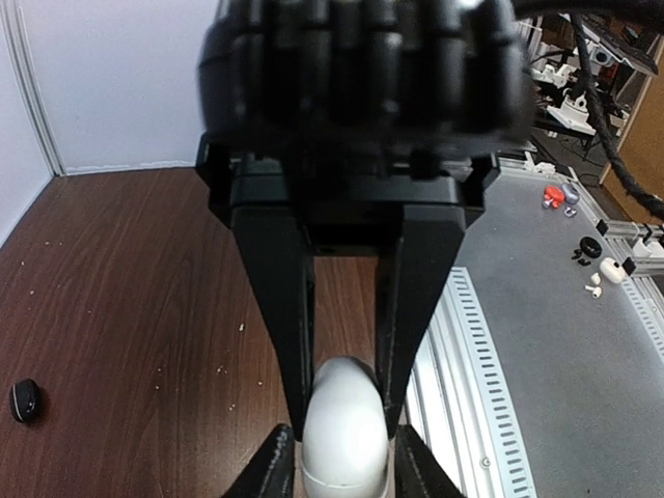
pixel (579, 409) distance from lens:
34.4cm
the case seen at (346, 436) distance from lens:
8.1cm
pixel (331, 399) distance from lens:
9.2cm
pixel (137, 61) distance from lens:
51.8cm
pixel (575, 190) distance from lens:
66.0cm
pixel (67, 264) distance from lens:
43.9cm
